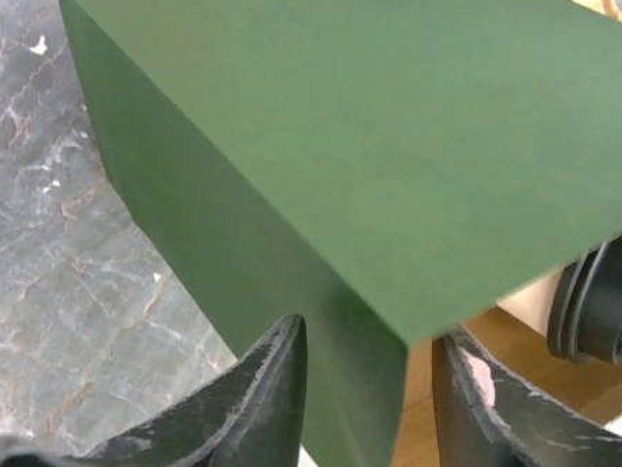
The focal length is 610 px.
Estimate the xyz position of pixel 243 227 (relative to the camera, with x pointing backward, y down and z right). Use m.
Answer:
(-0.172, -0.002, -0.018)

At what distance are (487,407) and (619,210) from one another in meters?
0.083

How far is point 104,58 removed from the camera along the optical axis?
0.240 m

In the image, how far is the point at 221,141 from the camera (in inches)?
6.59

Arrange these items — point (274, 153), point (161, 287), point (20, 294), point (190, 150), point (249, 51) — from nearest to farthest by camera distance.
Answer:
point (274, 153), point (190, 150), point (249, 51), point (20, 294), point (161, 287)

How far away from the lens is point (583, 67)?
0.203 meters

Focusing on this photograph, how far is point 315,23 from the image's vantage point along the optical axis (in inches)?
9.02

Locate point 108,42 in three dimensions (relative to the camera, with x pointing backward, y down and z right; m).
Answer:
(-0.225, -0.068, -0.072)

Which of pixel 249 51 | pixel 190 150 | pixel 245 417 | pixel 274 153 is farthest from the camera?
pixel 249 51

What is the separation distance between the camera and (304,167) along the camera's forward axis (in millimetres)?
158

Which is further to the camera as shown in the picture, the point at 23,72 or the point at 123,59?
the point at 23,72

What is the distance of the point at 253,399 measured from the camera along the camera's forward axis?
91 millimetres

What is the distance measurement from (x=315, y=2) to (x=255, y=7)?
0.97 inches

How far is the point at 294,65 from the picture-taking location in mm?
203

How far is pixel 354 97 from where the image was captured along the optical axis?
186 mm

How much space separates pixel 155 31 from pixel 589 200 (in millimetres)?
160

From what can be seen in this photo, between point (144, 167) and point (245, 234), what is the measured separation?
9.9cm

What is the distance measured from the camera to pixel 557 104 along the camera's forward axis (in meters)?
0.183

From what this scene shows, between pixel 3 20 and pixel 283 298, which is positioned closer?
pixel 283 298

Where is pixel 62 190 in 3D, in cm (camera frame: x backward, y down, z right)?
(-34.9, -2.3, -13.6)

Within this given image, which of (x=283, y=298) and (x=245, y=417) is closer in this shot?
(x=245, y=417)

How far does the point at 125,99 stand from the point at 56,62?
0.146m
